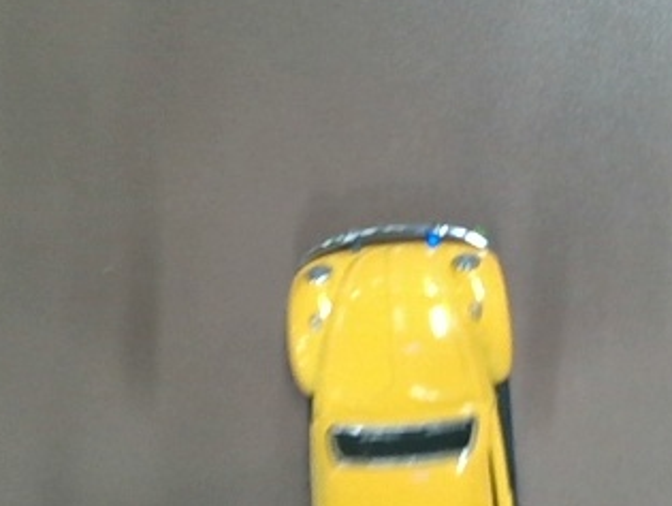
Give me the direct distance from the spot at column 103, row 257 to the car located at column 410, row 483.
9.1 cm

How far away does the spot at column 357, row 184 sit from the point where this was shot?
18.8 cm

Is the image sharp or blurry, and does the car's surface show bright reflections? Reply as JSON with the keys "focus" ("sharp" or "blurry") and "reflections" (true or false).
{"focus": "blurry", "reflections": true}

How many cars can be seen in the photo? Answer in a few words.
Just one car.

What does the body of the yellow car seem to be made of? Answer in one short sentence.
It seems to be made of glossy painted metal or plastic.

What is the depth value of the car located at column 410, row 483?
15.2 cm

